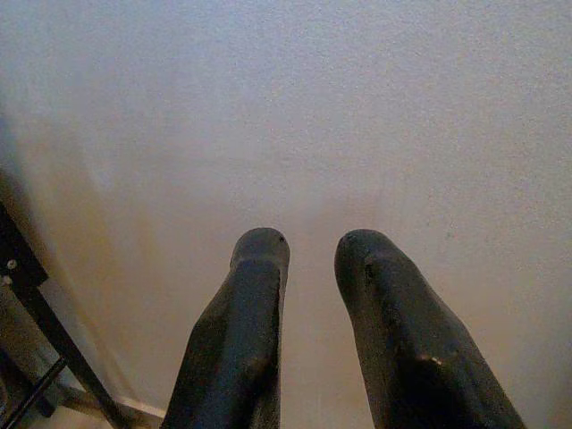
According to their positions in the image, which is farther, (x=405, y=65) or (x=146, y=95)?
(x=146, y=95)

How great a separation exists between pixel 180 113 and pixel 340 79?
0.138 m

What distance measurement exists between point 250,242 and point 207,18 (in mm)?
223

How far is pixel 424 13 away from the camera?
217mm

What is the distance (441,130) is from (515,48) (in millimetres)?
61

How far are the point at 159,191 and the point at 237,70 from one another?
16.0 cm

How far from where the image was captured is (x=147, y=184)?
37.0 centimetres

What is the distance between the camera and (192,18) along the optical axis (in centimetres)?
25.8

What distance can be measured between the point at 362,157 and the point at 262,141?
8.1 centimetres

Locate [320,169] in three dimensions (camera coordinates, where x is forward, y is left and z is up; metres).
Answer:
(0.297, -0.029, 0.035)

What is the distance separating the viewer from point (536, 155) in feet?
0.797

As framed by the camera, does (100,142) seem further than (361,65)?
Yes

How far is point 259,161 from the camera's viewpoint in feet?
1.020

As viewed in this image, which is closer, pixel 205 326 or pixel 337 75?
pixel 205 326

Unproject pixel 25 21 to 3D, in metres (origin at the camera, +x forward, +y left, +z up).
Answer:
(0.299, 0.209, 0.154)

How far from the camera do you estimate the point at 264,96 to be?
0.904ft

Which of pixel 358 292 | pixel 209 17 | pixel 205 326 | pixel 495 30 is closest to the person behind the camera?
pixel 205 326

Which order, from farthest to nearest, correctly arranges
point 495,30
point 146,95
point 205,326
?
point 146,95 > point 495,30 > point 205,326

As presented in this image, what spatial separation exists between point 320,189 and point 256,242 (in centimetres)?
22.4

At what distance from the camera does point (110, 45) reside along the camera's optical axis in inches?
11.35

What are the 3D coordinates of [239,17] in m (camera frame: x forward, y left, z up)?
(0.248, 0.031, 0.132)

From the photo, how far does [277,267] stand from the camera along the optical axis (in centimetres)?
7.7

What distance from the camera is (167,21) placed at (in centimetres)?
26.4
